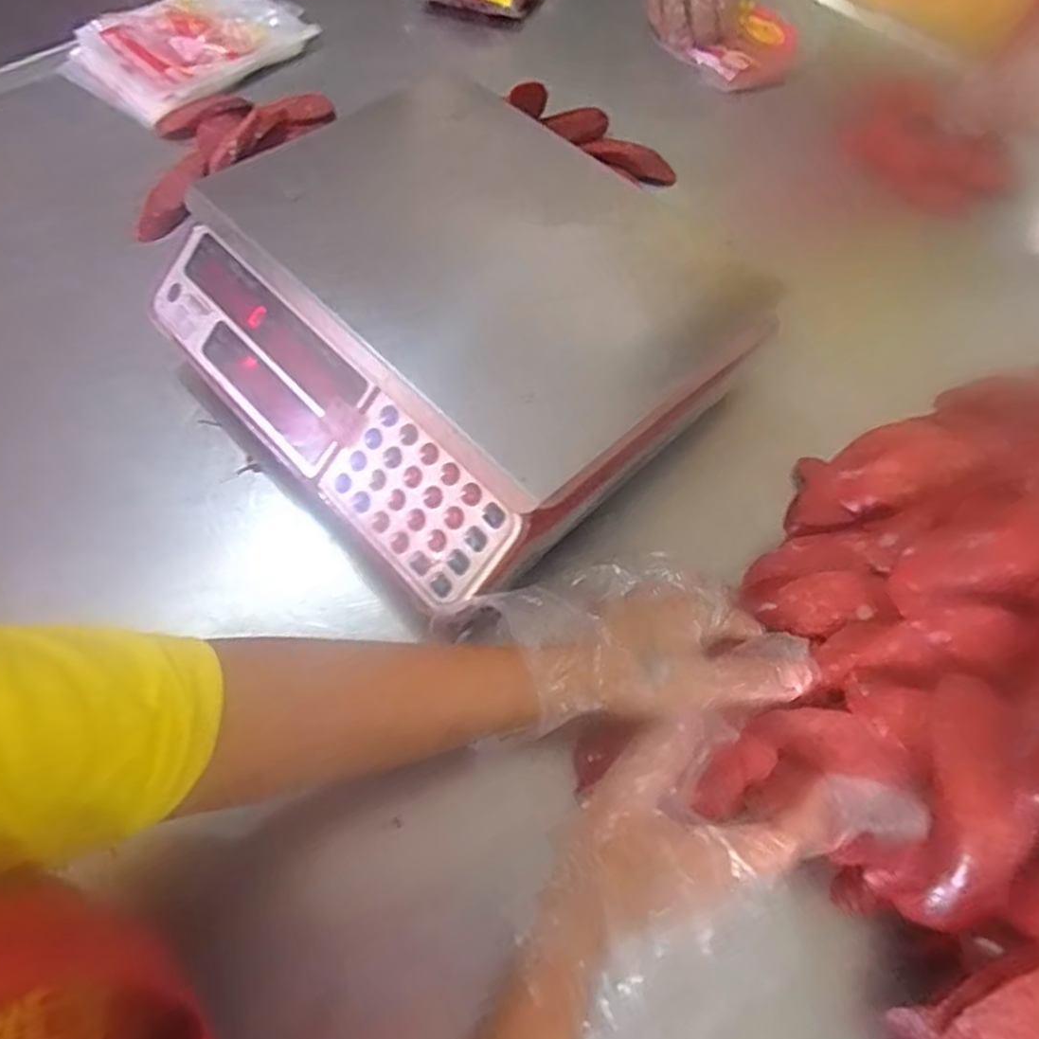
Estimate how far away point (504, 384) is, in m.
0.465
